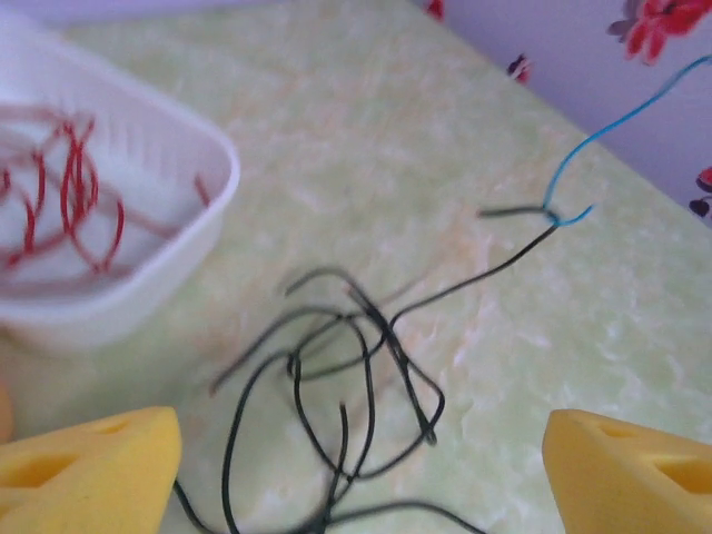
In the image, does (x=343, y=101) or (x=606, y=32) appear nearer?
(x=343, y=101)

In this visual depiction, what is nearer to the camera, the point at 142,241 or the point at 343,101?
the point at 142,241

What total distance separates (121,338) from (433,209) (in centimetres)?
26.5

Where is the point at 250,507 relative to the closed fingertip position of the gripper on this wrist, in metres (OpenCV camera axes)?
(-0.055, 0.094, 0.127)

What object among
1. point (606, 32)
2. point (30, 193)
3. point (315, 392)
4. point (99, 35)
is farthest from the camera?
point (606, 32)

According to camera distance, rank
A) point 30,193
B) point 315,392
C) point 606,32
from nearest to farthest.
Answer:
point 315,392
point 30,193
point 606,32

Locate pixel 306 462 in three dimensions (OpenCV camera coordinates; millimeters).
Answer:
(-28, 109, 242)

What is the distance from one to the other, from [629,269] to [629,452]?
16.06 inches

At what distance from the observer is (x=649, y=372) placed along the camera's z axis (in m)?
0.345

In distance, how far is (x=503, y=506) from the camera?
10.06 inches

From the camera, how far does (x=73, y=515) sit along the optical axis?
2.43 inches

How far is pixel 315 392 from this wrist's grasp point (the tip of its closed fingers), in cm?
18.0

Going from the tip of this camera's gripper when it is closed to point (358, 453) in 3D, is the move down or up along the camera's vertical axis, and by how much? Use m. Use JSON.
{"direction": "down", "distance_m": 0.078}

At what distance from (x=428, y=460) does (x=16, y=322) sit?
22.3 centimetres

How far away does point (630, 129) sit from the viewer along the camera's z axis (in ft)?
1.885

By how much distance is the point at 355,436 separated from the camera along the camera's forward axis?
25.8cm

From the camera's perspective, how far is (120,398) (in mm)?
236

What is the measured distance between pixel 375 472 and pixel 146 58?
40.9 cm

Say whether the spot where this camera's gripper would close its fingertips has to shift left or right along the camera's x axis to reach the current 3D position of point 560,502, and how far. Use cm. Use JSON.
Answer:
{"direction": "right", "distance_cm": 4.0}

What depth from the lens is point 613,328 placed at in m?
0.364

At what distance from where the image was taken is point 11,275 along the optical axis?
0.253 metres

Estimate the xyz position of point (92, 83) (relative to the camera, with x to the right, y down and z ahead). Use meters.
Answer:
(-0.181, -0.126, 0.298)

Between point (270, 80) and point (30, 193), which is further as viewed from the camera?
point (270, 80)

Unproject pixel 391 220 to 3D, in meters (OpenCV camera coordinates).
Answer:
(0.029, -0.039, 0.369)

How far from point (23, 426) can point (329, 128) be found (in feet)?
1.069

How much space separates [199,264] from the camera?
0.950 feet

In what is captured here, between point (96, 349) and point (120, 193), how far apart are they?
0.118m
